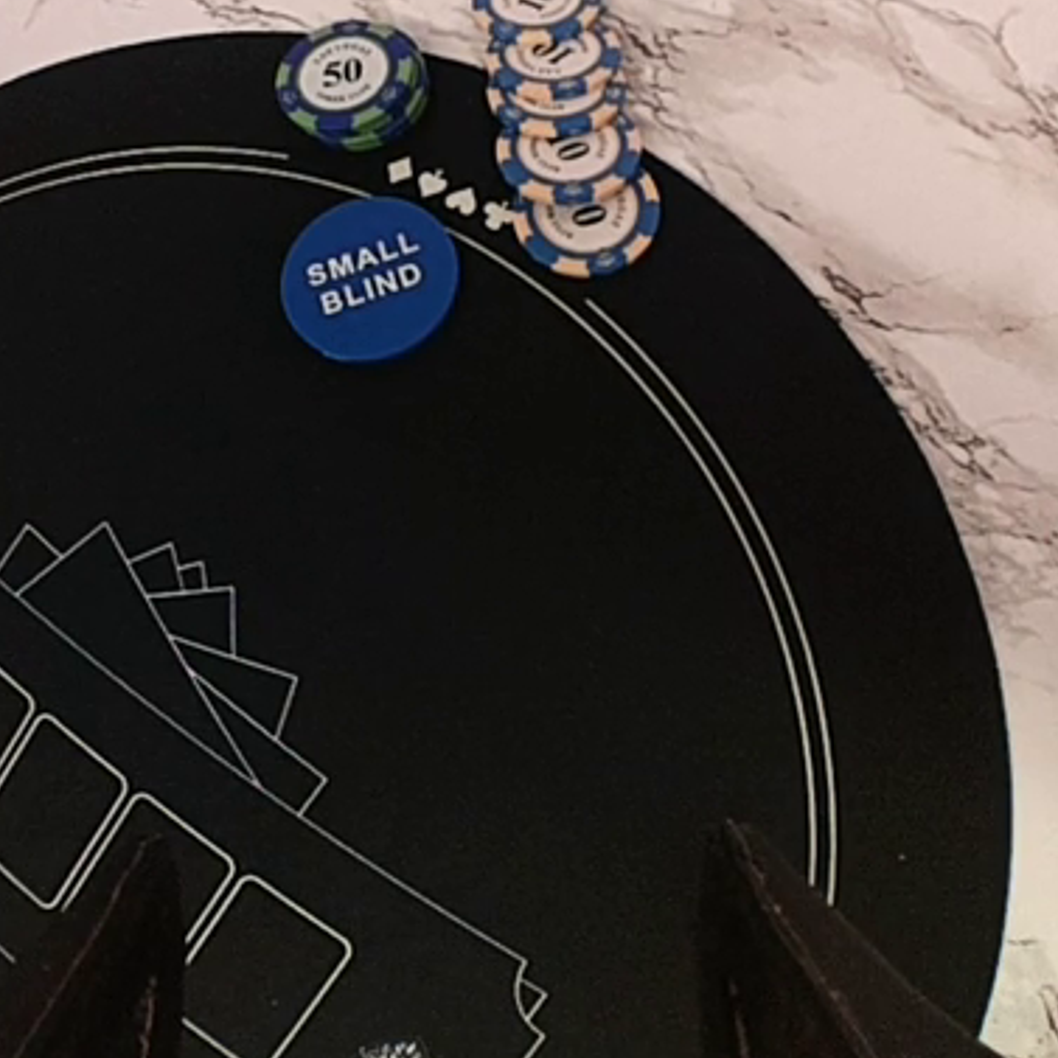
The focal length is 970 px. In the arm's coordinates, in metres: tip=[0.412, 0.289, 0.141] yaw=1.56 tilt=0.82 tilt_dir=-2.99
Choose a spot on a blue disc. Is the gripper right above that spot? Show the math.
Blue disc: at (371, 279)
Spot straight below the gripper: (531, 805)
Error right in the picture ~ -0.037 m
Error up in the picture ~ 0.136 m
Picture right, in the arm's axes = (cos(yaw), sin(yaw)) = (cos(1.56), sin(1.56)) = (0.011, 1.000)
Picture up, in the arm's axes = (-sin(yaw), cos(yaw)) = (-1.000, 0.011)
Move = error right * picture right + error up * picture up = -0.037 * (0.011, 1.000) + 0.136 * (-1.000, 0.011) = (-0.136, -0.036) m
New position = tip + move = (0.412, 0.289) + (-0.136, -0.036) = (0.276, 0.253) m
Length of the move = sqrt((-0.136)**2 + (-0.036)**2) = 0.141 m
Lined up (within 0.02 m)? 0.141 >= 0.02, so no
